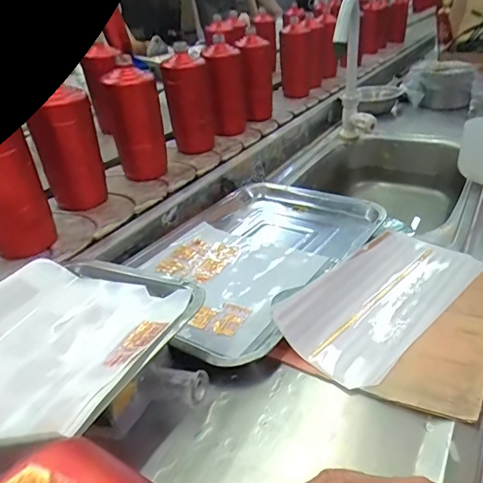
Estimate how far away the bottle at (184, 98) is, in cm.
84.6
